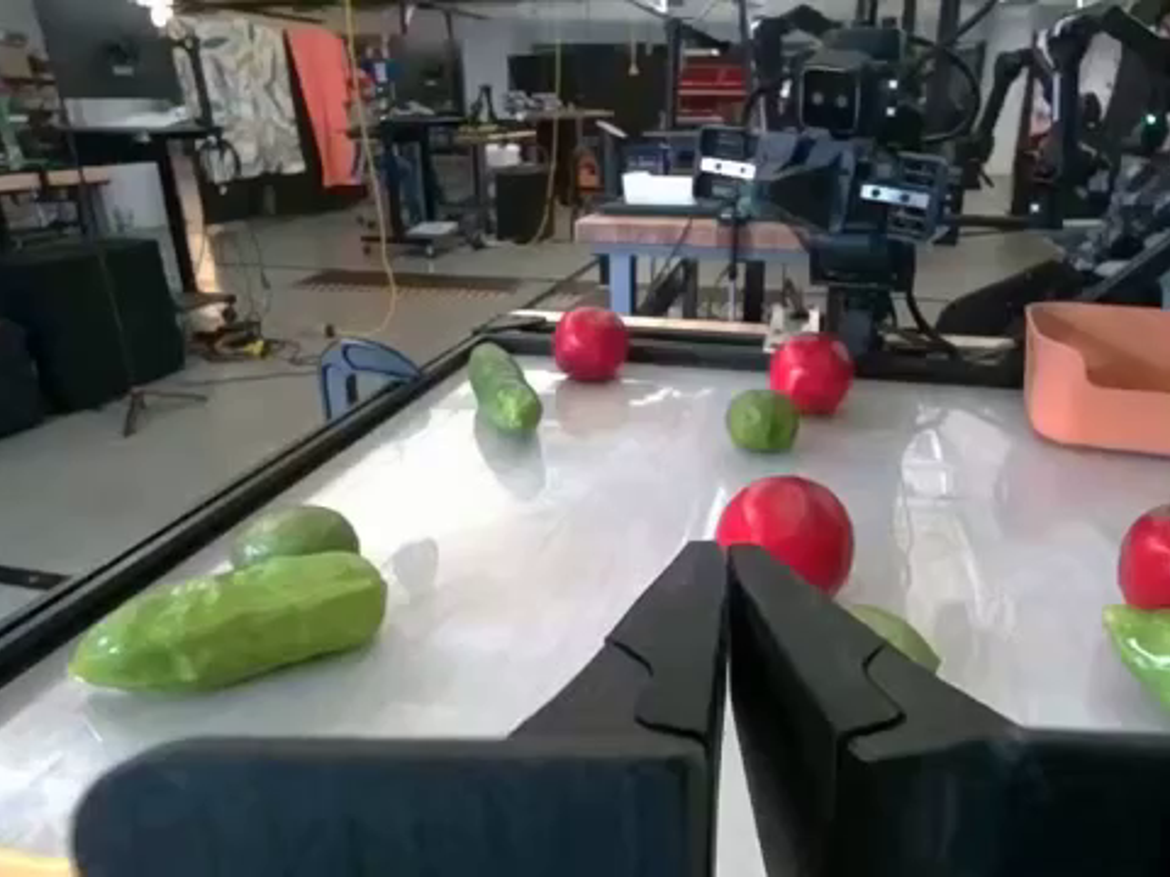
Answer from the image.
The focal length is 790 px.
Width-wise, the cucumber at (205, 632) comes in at 4.5 cm.
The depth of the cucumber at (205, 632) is 31.9 cm.
